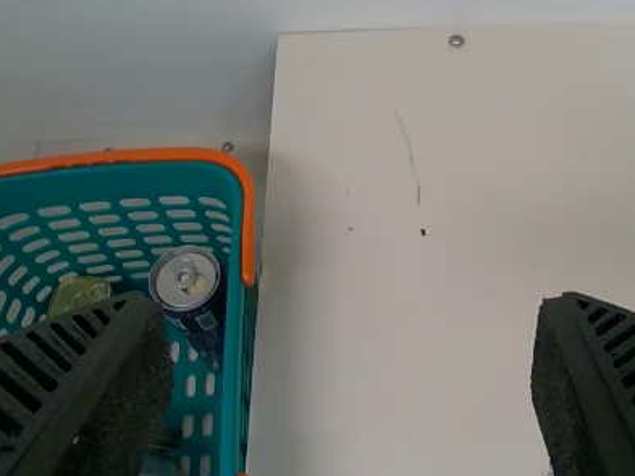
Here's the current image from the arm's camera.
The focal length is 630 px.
### Tell me the distance from the camera to the basket at (73, 163).
1) 520 millimeters
2) 264 millimeters
1)

### How far off is point (569, 283) from whoever took this picture?
1) 241 millimeters
2) 457 millimeters
3) 128 millimeters
4) 865 millimeters
2)

### Which one's nearer, point (97, 99) or point (517, 407)?
1) point (517, 407)
2) point (97, 99)
1)

### Is it point (270, 376) or point (605, 83) that's farther from the camera?
1) point (605, 83)
2) point (270, 376)
1)

### Compute the depth of point (71, 275) in camera coordinates.
1) 1340 millimeters
2) 914 millimeters
3) 624 millimeters
3)

